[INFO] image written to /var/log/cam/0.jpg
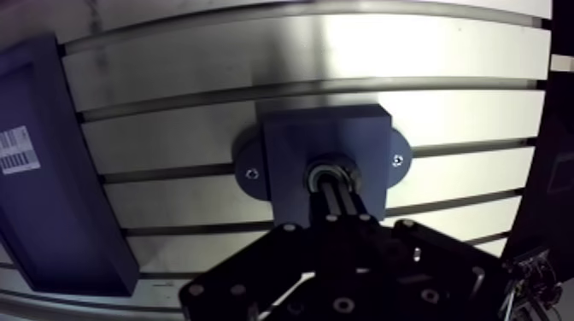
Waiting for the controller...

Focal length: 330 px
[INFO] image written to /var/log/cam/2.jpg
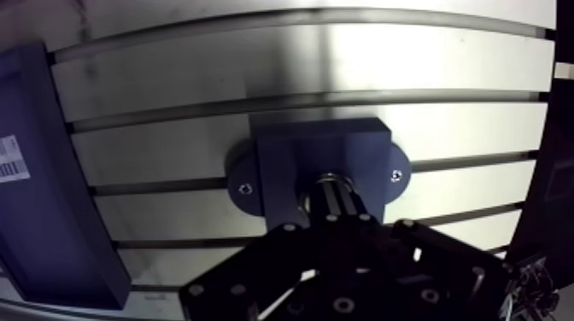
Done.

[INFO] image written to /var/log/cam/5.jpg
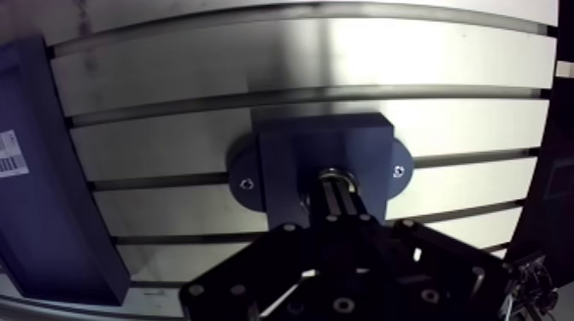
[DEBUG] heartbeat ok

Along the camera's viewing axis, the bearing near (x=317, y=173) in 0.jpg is 188 millimeters out.
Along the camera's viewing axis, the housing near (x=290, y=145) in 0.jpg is 186 millimeters out.
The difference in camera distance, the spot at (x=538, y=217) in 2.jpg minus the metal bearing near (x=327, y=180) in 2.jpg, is 1320 millimeters.
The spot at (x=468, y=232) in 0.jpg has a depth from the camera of 253 millimeters.
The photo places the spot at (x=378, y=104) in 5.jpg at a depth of 191 millimeters.
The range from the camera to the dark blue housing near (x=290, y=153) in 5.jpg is 177 millimeters.
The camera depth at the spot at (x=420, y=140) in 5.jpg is 202 millimeters.
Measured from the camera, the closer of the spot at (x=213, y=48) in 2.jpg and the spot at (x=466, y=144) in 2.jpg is the spot at (x=213, y=48) in 2.jpg.
